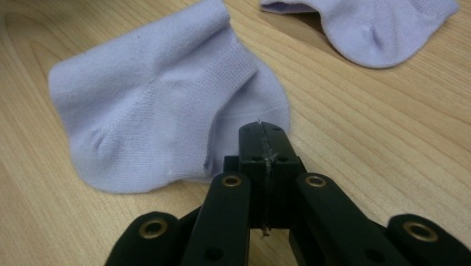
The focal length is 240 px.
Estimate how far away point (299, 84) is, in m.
0.13
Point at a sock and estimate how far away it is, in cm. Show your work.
Pixel: (144, 91)
Opposite edges: (136, 30), (200, 178)
Span in pixels = √((200 - 136)² + (178 - 30)²) = 161 px
True span ≈ 7.1 cm
Distance from the camera = focal length × true span / span in pixels = 240 × 7.1 / 161 = 10.6 cm
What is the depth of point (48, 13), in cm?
16.4
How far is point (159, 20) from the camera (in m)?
0.11
